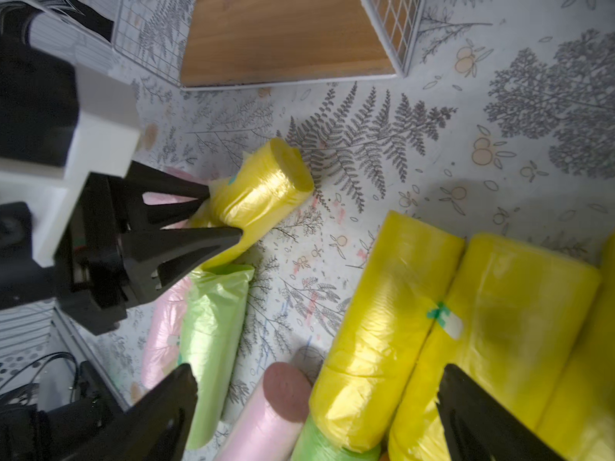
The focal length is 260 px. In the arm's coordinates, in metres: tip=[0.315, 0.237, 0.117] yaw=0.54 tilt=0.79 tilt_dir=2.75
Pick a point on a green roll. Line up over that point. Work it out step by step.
Green roll: pixel (216, 295)
Where the gripper would land: (372, 341)
Error right in the picture ≈ -0.137 m
Error up in the picture ≈ 0.017 m
Picture right, in the arm's axes = (cos(yaw), sin(yaw)) = (cos(0.54), sin(0.54)) = (0.858, 0.514)
Picture up, in the arm's axes = (-sin(yaw), cos(yaw)) = (-0.514, 0.858)
Move = error right × picture right + error up × picture up = -0.137 × (0.858, 0.514) + 0.017 × (-0.514, 0.858) = (-0.126, -0.056) m
New position = tip + move = (0.315, 0.237) + (-0.126, -0.056) = (0.189, 0.181) m
Length of the move = √((-0.126)² + (-0.056)²) = 0.138 m
Already lined up (within 0.02 m)? 0.138 ≥ 0.02, so no
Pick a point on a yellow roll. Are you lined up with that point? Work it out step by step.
Yellow roll: pixel (414, 258)
Where the gripper would land: (372, 341)
Error right in the picture ≈ 0.024 m
Error up in the picture ≈ 0.043 m
Picture right, in the arm's axes = (cos(yaw), sin(yaw)) = (cos(0.54), sin(0.54)) = (0.858, 0.514)
Picture up, in the arm's axes = (-sin(yaw), cos(yaw)) = (-0.514, 0.858)
Move = error right × picture right + error up × picture up = 0.024 × (0.858, 0.514) + 0.043 × (-0.514, 0.858) = (-0.002, 0.049) m
New position = tip + move = (0.315, 0.237) + (-0.002, 0.049) = (0.313, 0.286) m
Length of the move = √((-0.002)² + 0.049²) = 0.049 m
Lined up (within 0.02 m)? 0.049 ≥ 0.02, so no
